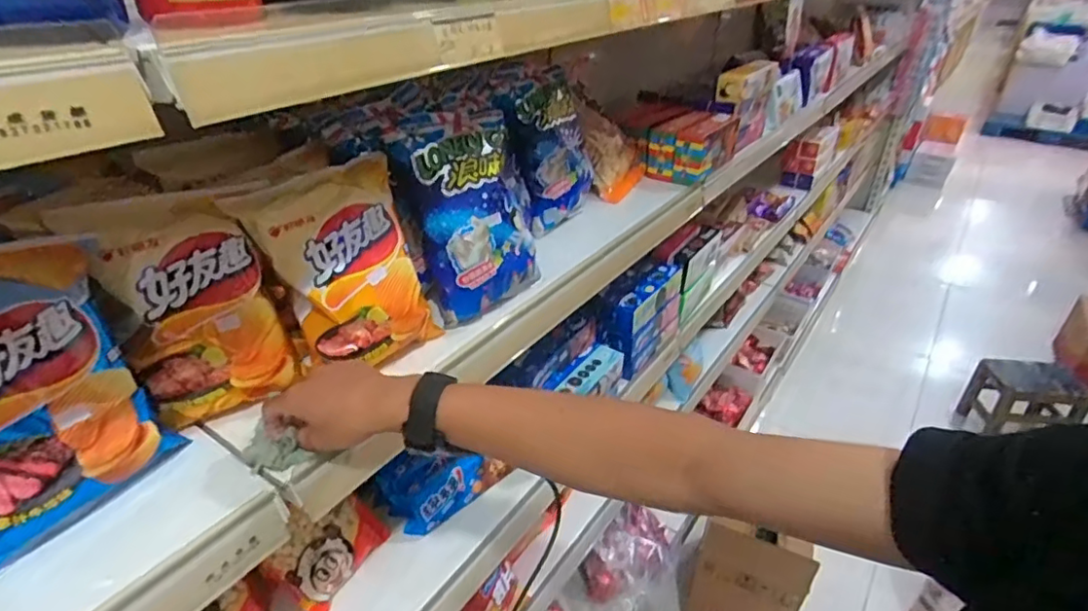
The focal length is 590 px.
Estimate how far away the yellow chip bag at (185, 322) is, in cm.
54.3
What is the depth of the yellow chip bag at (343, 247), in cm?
60.1
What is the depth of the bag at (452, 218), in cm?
69.2
